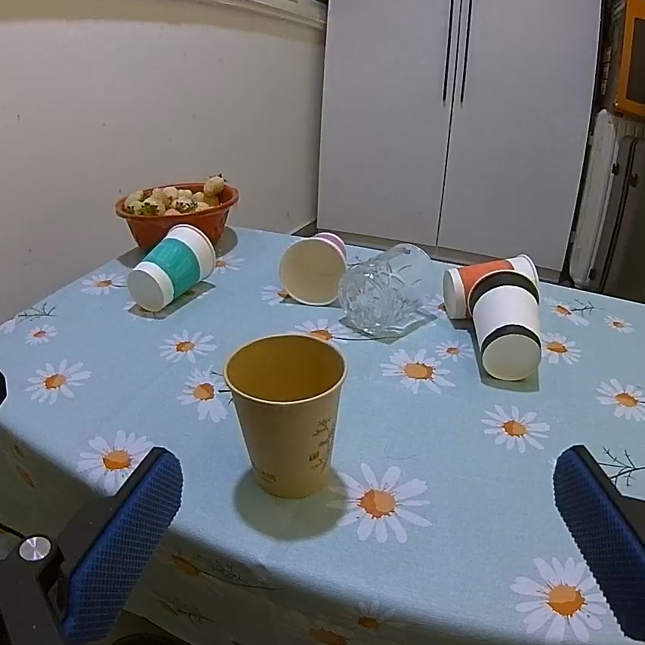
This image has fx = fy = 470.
<question>Suppose the image were accidentally flipped top-to-bottom. On which side of centre would the black-banded white cup at (507, 327) then be, left or right?</question>
<answer>Right.</answer>
<question>If this photo were cut into a left photo and a right photo, which one, right or left, would the teal-banded cup at (170, 275) mostly be missing from?</question>
<answer>Right.</answer>
<question>Someone says the brown paper cup at (286, 411) is nearer to the camera than the pink-rimmed cup at (312, 268). Are they right?</question>
<answer>Yes.</answer>
<question>Would lifting the orange cup at (472, 273) straight up in the picture leave it on the left side of the image?</question>
<answer>No.</answer>
<question>A scan reads the image's pixels row by row starting from the bottom. Which does it reach first, the brown paper cup at (286, 411) or the pink-rimmed cup at (312, 268)?</question>
<answer>The brown paper cup.</answer>
<question>If the photo is rotated 180 degrees, on which side of the black-banded white cup at (507, 327) does the pink-rimmed cup at (312, 268) appear, right or left?</question>
<answer>Right.</answer>
